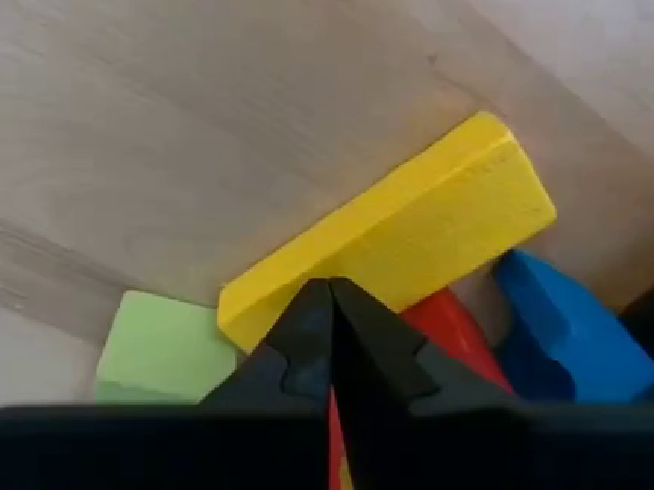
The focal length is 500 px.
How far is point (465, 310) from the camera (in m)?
0.12
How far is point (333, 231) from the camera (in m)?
0.11
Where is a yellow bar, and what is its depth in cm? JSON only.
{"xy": [460, 204], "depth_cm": 10.0}
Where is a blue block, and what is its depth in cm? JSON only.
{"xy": [571, 355], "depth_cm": 10.7}
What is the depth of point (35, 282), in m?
0.12
